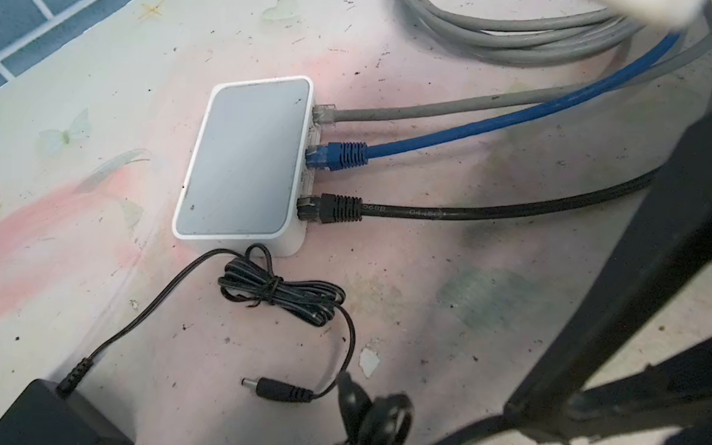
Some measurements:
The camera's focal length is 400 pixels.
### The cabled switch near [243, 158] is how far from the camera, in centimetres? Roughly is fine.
about 24 cm

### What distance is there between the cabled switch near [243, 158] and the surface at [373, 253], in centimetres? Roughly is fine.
about 9 cm

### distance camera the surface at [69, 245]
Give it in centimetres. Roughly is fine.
about 26 cm

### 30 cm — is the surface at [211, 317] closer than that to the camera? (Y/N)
Y

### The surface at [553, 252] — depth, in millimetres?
about 201 mm

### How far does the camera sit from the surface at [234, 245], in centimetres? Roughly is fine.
about 22 cm

